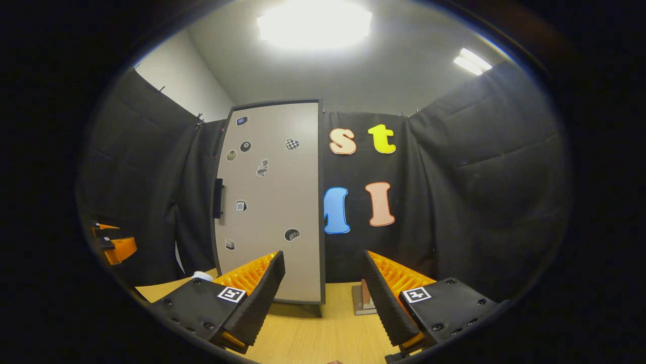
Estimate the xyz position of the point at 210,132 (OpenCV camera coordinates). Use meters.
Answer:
(-0.963, -0.517, 1.055)

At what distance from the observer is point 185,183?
2.947ft

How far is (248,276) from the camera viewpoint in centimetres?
9.0

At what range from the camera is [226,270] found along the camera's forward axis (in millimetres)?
414

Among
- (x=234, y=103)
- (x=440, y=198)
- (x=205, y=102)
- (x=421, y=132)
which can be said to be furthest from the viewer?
(x=234, y=103)

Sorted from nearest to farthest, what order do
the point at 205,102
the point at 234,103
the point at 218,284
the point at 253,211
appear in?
the point at 218,284
the point at 253,211
the point at 205,102
the point at 234,103

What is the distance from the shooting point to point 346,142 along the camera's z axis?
1.036 meters

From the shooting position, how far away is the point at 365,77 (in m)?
1.851

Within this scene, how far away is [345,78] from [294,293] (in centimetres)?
271.8

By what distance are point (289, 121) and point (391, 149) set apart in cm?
76.1

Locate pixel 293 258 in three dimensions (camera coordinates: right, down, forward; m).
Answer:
(-0.088, 0.242, 0.422)

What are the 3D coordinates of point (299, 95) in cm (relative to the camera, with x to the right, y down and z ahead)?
(-41.6, -171.8, 231.0)

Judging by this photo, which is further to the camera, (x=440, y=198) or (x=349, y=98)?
(x=349, y=98)

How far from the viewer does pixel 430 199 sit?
2.398ft

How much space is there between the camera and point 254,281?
0.086m

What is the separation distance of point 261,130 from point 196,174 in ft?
2.878

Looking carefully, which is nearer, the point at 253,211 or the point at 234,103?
the point at 253,211

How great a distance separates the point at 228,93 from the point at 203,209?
7.532 feet

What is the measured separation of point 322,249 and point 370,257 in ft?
1.069

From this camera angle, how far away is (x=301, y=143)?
487 mm

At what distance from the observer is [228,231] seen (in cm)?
44.2

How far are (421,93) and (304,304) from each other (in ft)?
10.873

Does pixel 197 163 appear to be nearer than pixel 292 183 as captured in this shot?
No
